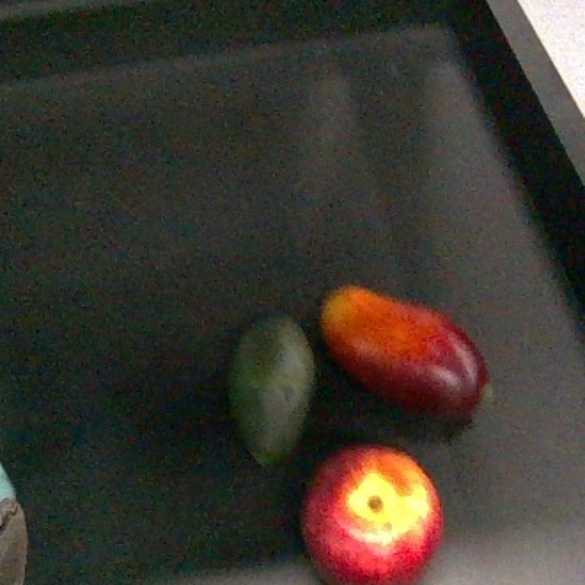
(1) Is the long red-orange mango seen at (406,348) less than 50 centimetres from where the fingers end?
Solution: yes
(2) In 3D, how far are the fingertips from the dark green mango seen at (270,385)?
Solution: 34.0 centimetres in a straight line.
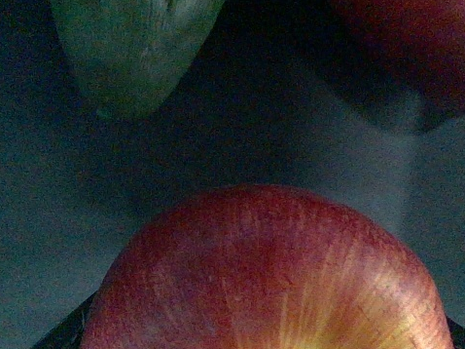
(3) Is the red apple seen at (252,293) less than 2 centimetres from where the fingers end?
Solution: no
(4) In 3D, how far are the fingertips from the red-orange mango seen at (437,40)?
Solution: 9.1 centimetres in a straight line.
